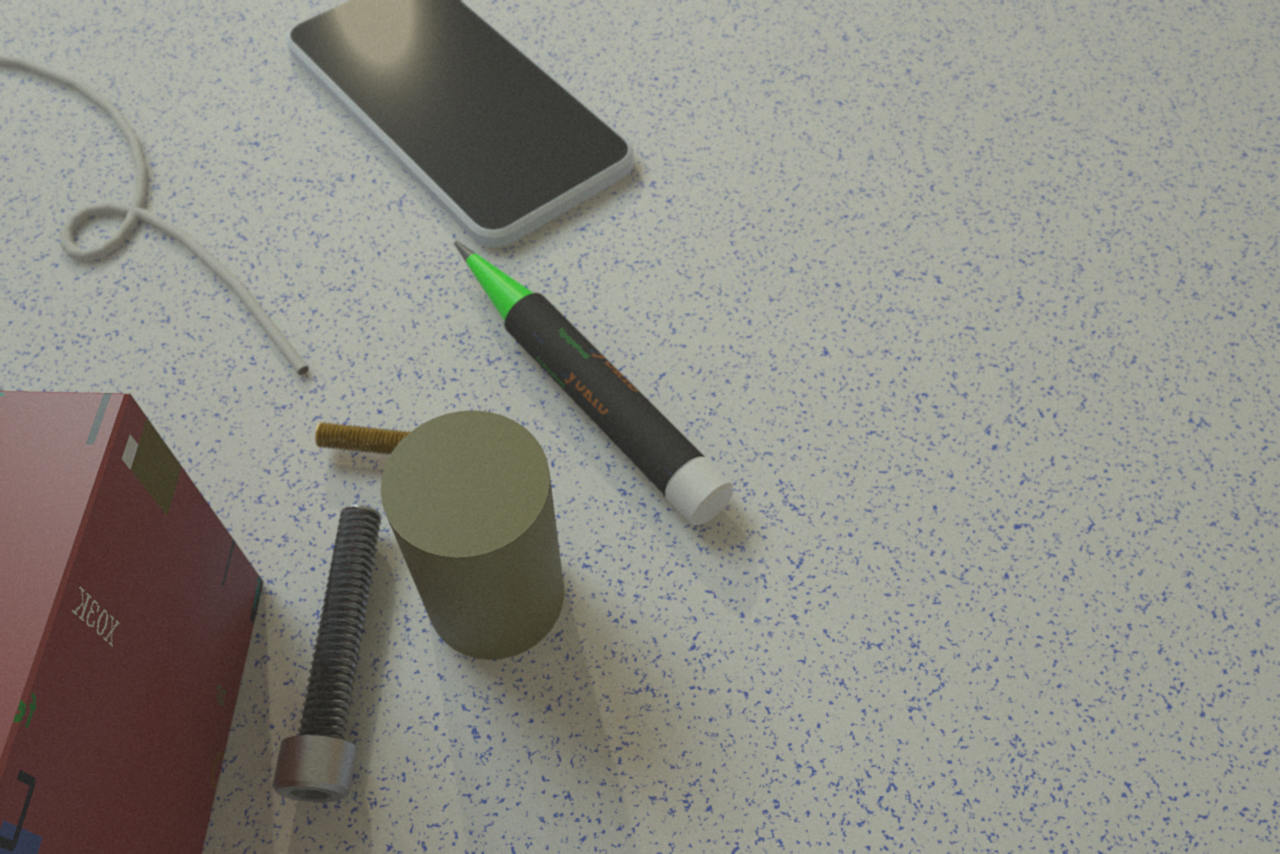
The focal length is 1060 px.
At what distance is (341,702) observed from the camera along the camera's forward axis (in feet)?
0.88

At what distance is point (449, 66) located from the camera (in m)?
0.41

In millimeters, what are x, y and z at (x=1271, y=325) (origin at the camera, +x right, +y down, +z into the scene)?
(210, -34, 351)

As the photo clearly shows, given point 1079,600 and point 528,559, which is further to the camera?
point 1079,600

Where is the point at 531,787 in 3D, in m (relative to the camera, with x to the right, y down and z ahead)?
(-0.028, 0.092, 0.269)

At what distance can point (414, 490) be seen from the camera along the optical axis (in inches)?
9.49

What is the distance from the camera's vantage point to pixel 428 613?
279 mm

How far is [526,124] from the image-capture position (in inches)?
15.26

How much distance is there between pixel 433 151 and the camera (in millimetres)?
380

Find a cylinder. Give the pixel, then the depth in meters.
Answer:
(477,531), 0.236 meters

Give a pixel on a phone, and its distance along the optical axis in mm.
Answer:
(462, 112), 391 mm

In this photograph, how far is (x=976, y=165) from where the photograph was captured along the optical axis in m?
0.39

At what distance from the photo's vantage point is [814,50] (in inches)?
16.69

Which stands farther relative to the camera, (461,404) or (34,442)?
(461,404)

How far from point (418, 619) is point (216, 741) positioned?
0.06 meters

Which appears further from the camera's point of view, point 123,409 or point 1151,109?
point 1151,109

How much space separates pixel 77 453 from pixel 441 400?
0.436ft

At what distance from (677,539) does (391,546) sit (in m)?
0.08

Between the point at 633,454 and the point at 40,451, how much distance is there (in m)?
0.15
